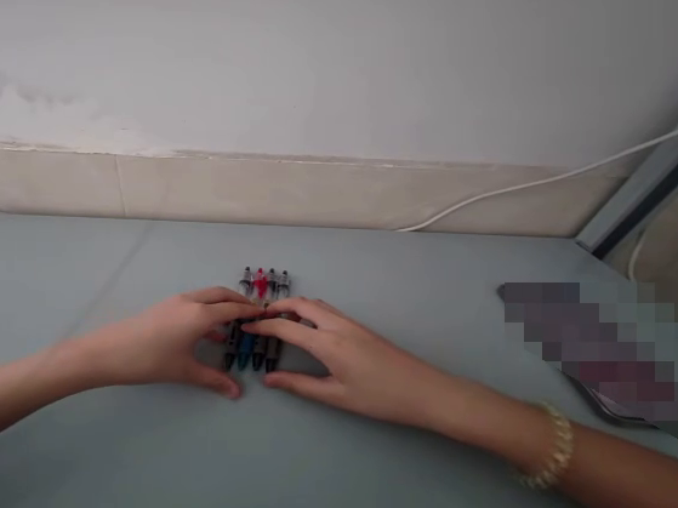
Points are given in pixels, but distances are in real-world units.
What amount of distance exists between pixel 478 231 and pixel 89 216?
55.2 cm

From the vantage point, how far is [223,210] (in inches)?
19.31

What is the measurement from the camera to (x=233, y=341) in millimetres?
342

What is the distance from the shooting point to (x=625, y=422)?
39.2 cm

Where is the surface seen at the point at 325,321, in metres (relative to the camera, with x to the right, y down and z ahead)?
(-0.015, 0.067, 0.325)

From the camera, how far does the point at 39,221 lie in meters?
0.47

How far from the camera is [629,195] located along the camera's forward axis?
21.93 inches

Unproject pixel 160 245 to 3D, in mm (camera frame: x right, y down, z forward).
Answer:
(-263, -10, 531)

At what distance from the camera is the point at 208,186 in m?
0.45

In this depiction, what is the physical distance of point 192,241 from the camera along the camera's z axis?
0.53 m

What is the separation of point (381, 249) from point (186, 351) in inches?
14.06

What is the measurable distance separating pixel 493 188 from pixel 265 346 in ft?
1.29

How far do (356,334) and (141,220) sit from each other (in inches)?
14.34

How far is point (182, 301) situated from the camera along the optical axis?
0.28 metres

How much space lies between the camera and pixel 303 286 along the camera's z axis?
56.1 centimetres

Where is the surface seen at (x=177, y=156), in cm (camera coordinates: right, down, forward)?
(-19.1, -15.2, 41.1)
